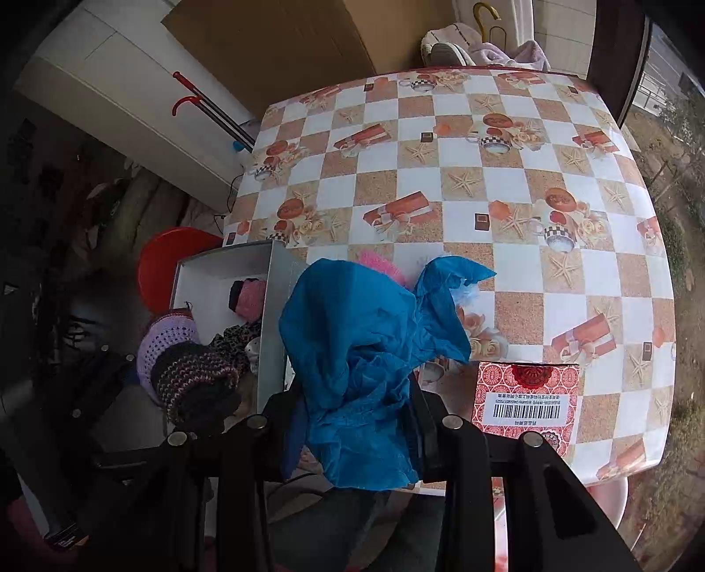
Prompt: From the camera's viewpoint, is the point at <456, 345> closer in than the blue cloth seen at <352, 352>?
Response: no

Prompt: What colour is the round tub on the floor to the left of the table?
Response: Red

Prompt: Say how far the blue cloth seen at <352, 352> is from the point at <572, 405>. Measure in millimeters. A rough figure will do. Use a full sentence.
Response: The distance separating the blue cloth seen at <352, 352> and the point at <572, 405> is roughly 158 millimetres.

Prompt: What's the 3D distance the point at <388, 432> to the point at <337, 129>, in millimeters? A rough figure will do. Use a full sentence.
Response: The distance of the point at <388, 432> from the point at <337, 129> is about 516 millimetres.

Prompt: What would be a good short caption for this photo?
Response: Sorting fabric at a checkered table

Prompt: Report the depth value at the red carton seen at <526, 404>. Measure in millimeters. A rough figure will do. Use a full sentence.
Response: The red carton seen at <526, 404> appears at a camera distance of 141 millimetres.

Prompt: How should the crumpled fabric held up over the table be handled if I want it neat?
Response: Lay it flat on a clear part of the table, smooth out the wrinkles and then fold it.

